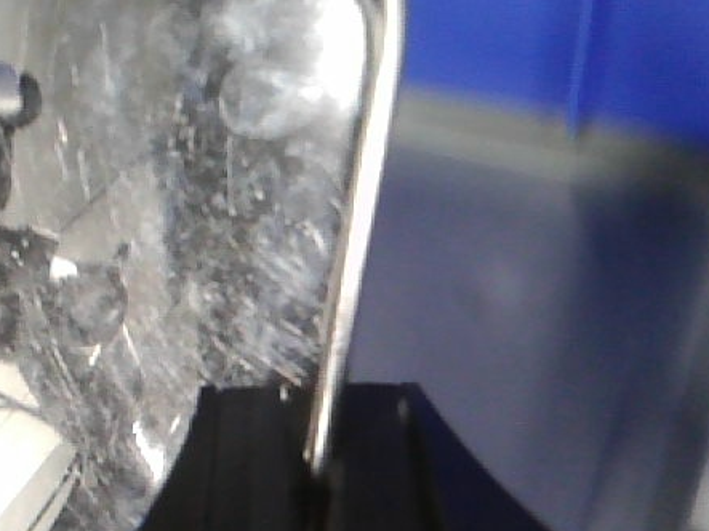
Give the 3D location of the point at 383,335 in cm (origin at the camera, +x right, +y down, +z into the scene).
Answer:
(1.0, 2.4, 27.4)

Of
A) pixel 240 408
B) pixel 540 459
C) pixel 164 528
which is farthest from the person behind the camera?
pixel 540 459

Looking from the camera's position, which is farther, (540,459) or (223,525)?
(540,459)

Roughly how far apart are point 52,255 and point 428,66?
7.52 inches

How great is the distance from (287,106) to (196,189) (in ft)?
0.080

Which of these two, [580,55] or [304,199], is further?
[580,55]

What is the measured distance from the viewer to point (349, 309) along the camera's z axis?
12.3cm

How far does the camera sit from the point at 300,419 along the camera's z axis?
107mm

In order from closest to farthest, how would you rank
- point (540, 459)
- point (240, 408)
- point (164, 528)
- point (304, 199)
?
point (164, 528), point (240, 408), point (304, 199), point (540, 459)

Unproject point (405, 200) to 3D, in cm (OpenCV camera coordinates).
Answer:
(2.0, -2.5, 30.2)

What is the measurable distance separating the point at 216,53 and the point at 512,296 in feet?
0.521

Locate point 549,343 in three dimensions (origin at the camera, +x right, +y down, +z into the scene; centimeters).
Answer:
(6.2, 2.5, 26.1)

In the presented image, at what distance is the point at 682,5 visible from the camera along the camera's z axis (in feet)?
0.805

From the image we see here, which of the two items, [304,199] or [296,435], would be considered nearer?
[296,435]

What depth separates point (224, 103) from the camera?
0.474ft

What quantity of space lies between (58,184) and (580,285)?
17.7 centimetres

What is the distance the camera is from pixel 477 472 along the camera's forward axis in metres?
0.092

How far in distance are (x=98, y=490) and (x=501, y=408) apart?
138 millimetres

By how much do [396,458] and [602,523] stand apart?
158 millimetres

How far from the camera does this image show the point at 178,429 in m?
0.148

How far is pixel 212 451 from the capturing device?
9.5 cm

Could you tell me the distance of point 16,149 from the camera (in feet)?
0.525

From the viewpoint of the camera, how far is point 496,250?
0.934 feet
